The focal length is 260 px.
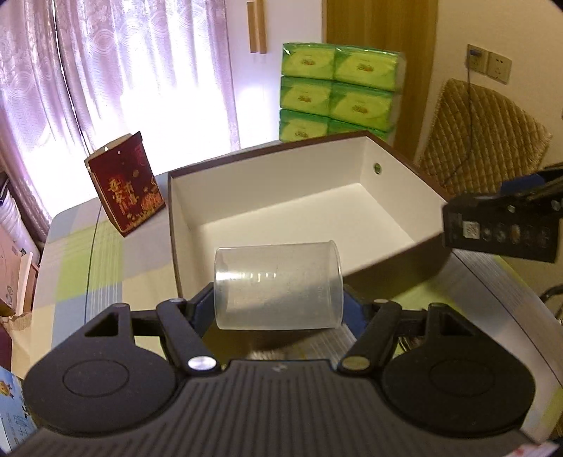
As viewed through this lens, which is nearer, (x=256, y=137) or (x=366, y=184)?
(x=366, y=184)

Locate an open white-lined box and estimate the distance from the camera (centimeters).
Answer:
[282, 207], 46.2 centimeters

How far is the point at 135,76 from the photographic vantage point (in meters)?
0.995

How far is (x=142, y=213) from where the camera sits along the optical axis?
0.432 m

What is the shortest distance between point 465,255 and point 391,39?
64.7 centimetres

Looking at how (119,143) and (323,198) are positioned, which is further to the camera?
(323,198)

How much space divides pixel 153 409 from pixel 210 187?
375 mm

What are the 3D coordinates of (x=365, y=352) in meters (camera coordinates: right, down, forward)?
(0.024, 0.036, 0.064)

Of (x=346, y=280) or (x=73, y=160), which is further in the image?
(x=73, y=160)

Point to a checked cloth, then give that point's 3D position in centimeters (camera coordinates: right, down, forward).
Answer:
(88,267), at (-33.7, 7.5, 36.8)

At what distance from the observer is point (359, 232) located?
0.412m

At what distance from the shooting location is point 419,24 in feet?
1.894

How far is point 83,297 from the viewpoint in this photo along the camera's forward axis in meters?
0.326

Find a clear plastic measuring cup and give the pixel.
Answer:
[278, 285]

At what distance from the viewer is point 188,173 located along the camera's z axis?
365 mm

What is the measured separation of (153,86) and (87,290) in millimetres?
1126

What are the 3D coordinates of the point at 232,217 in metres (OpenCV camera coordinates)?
(-0.081, -0.013, 0.447)

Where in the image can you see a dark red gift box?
(125,186)

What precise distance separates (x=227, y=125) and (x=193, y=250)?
1.162 meters

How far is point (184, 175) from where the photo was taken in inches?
14.34

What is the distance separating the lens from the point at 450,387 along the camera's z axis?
0.141 ft
